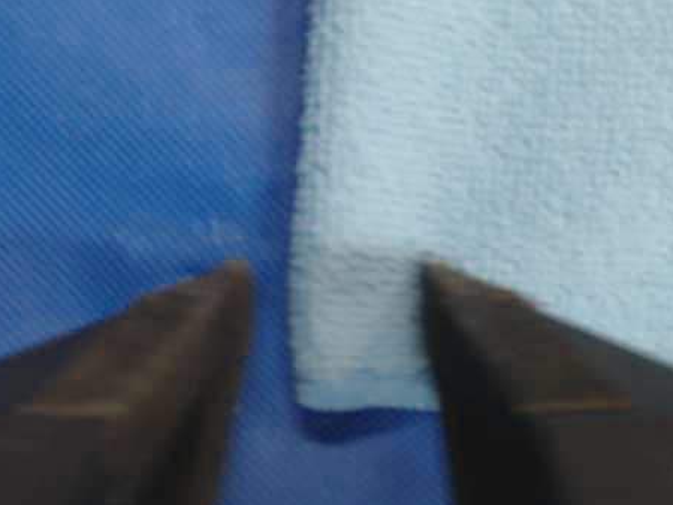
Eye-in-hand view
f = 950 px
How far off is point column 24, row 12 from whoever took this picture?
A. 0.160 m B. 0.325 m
A. 0.160 m

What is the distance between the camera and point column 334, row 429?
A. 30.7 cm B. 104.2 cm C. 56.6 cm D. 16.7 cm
D. 16.7 cm

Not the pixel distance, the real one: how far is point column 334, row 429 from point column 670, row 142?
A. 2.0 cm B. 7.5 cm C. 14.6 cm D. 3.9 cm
B. 7.5 cm

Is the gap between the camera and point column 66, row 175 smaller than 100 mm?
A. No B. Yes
A. No

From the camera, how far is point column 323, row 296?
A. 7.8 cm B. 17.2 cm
B. 17.2 cm

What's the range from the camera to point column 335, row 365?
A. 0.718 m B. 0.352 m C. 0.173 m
C. 0.173 m

